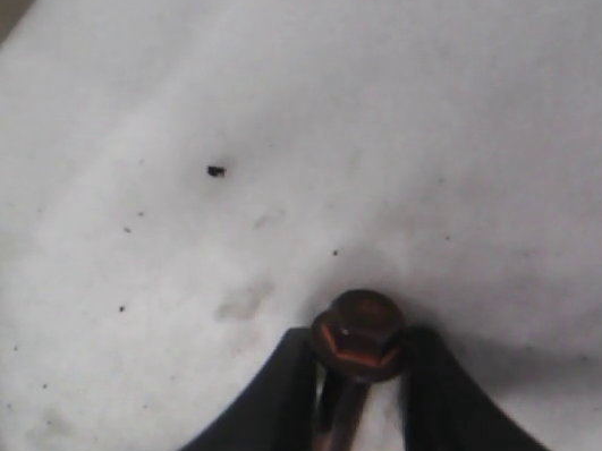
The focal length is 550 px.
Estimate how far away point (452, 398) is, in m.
0.087
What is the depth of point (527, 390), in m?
0.119
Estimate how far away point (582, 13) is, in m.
0.093
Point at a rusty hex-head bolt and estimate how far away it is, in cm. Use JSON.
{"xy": [358, 332], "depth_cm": 10.7}
